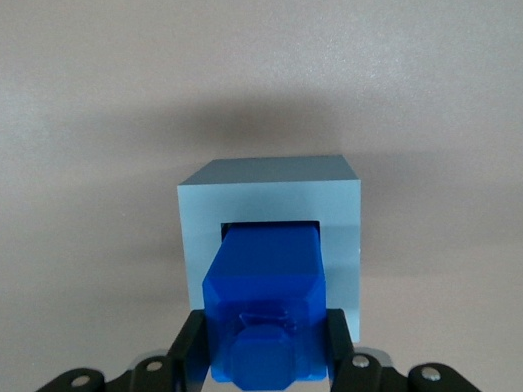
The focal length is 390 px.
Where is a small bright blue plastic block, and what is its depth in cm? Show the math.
Pixel: (264, 283)
Edge pixels: (205, 307), (325, 305)
Apparent span = √((325 - 205)² + (307 - 305)²) = 120 px
Real span ≈ 4.2 cm
Depth = focal length × real span / apparent span = 390 × 4.2 / 120 = 13.7 cm
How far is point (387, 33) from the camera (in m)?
0.25
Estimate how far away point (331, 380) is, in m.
0.12
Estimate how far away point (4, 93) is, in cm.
25.8
